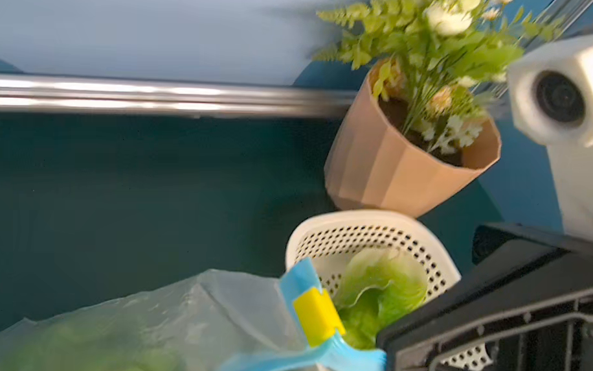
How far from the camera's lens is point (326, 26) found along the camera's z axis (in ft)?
1.996

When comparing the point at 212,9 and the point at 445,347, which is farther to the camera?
the point at 212,9

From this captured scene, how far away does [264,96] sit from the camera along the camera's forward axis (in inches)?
24.99

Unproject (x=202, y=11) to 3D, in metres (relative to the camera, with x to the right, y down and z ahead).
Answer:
(-0.121, -0.202, 0.519)

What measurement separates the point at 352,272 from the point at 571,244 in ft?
1.259

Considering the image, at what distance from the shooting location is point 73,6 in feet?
1.478

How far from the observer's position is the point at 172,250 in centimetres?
53.5

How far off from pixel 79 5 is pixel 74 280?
0.957 feet

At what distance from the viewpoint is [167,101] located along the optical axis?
559mm

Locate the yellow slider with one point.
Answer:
(317, 317)

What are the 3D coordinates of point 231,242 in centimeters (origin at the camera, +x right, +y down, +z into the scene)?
(-9.1, 7.1, 57.6)

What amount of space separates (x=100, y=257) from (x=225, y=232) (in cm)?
16.3

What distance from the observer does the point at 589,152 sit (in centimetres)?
16.6

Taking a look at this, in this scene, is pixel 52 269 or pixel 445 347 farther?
pixel 52 269

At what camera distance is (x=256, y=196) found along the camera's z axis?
0.634 metres

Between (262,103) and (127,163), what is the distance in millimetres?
211

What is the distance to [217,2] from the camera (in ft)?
1.691

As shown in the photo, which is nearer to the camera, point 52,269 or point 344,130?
point 52,269
